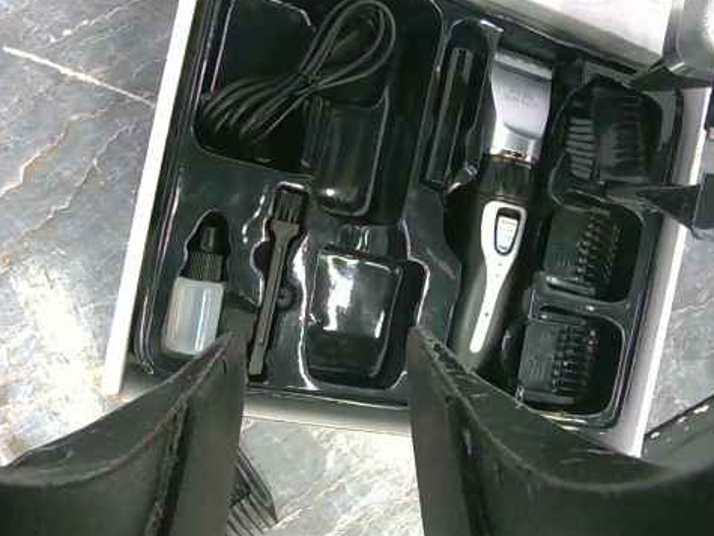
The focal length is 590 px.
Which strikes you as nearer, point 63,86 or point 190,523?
point 190,523

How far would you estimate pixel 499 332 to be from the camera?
305 millimetres

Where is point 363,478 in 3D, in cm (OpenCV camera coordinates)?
(0.3, 11.8, 33.1)

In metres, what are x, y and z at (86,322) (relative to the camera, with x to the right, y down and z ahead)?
(-0.130, 0.026, 0.276)

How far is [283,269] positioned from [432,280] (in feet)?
0.236

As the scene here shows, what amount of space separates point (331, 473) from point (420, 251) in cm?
13.7

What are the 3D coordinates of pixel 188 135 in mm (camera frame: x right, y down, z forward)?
(-68, -54, 236)

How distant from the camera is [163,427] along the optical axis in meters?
0.084

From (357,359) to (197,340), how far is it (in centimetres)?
7.9

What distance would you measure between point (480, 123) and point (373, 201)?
0.065 m

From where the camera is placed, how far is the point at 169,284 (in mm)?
237

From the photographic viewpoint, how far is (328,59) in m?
0.276

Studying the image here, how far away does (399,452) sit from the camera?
0.338 meters

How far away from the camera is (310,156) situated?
26.9 centimetres

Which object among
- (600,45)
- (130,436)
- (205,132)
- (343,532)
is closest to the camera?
(130,436)

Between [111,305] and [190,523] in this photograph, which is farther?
[111,305]

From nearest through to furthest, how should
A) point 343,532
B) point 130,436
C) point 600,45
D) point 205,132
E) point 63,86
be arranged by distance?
point 130,436
point 205,132
point 63,86
point 600,45
point 343,532

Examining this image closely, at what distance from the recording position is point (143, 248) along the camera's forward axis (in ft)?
0.726

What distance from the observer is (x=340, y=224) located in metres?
0.266

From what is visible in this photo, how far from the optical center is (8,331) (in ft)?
0.868

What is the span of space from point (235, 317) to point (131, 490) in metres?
0.191

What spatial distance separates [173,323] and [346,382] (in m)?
0.084

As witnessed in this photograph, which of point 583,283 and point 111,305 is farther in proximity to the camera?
point 583,283
